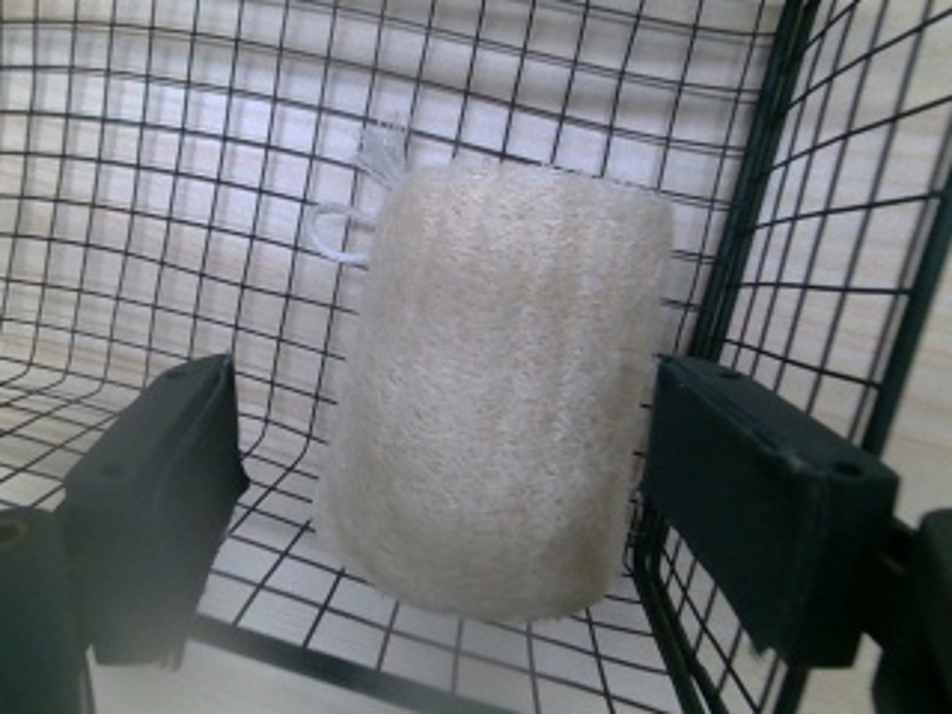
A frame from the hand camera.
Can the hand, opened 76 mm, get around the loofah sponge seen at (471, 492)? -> yes
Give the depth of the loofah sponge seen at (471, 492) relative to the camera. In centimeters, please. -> 11.0
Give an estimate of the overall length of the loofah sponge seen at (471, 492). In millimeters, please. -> 78
